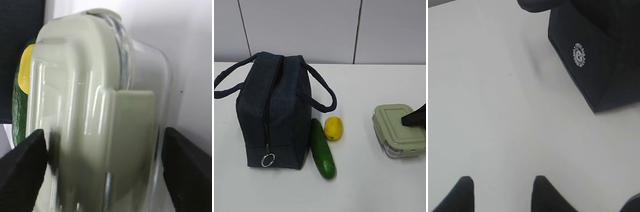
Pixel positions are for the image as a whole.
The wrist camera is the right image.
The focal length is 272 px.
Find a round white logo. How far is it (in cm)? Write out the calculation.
Position in the image: (578, 54)
Endpoints: (578, 43), (579, 67)
Apparent size = sqrt((579 - 578)**2 + (67 - 43)**2) = 24 px
Physical size ~ 3.6 cm
Distance = focal length * physical size / apparent size = 272 * 3.6 / 24 = 40.8 cm
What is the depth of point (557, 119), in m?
0.42
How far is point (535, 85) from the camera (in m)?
0.47
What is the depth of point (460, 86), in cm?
50.6
